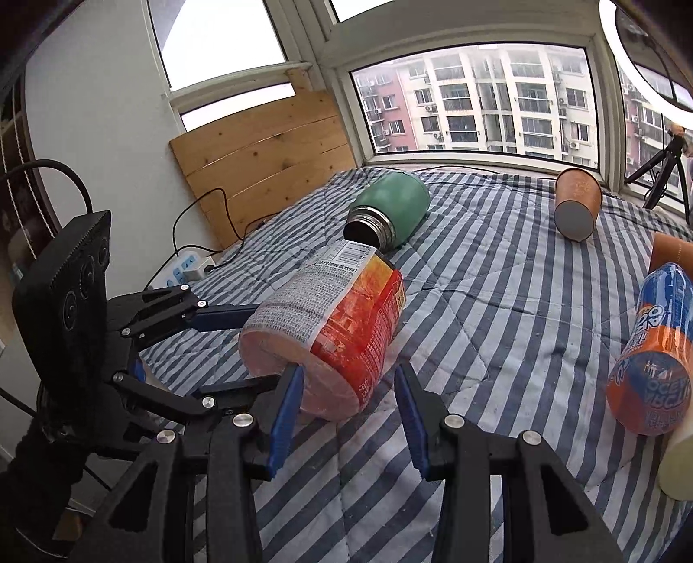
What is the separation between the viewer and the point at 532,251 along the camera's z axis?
0.232 meters

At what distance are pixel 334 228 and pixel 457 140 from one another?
0.454 m

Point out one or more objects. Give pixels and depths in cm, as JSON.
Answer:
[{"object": "wooden board", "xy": [264, 152], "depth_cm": 53.3}]

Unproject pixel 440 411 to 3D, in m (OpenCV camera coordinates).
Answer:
(0.033, 0.039, 0.085)

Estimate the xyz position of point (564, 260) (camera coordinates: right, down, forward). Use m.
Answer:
(0.223, -0.042, 0.206)

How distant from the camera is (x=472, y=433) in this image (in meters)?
0.070

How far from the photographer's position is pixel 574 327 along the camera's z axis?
15.3cm

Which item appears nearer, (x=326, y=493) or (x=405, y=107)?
(x=326, y=493)

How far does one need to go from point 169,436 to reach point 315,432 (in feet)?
0.377

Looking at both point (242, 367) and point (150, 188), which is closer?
point (242, 367)

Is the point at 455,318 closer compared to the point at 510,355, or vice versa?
the point at 510,355

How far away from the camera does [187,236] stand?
468mm

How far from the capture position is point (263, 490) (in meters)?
0.134

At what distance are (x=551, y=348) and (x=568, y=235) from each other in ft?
0.567

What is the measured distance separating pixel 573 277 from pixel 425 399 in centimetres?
22.0

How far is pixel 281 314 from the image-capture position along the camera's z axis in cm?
13.2

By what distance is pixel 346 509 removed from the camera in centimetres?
11.7

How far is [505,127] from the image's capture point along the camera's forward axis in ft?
1.454
